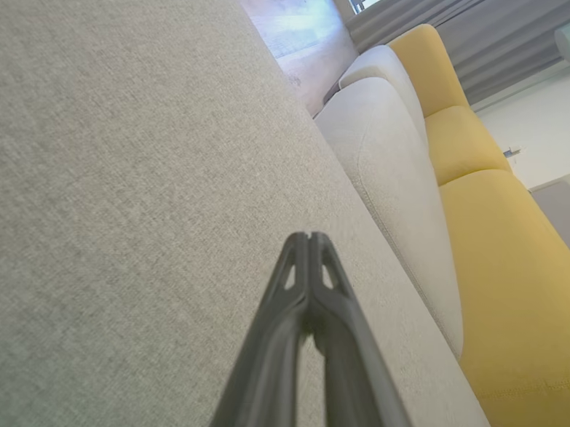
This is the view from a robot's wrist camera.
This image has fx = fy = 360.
Q: How far does the camera sit from the spot at pixel (520, 414), in millimetres?
A: 716mm.
Q: How far does the camera sit from the spot at pixel (338, 75), in millimetres?
A: 2313mm.
Q: How far does the camera sit from the spot at pixel (539, 305), in millimetres?
A: 826mm.
Q: How far does the camera sit from the spot at pixel (124, 244), in millimetres?
A: 151mm.
Q: How far does the camera sit from the spot at pixel (349, 220), in millimetres?
A: 361mm.
Q: How far does the camera sit from the spot at pixel (62, 65), in millimetres?
A: 160mm.
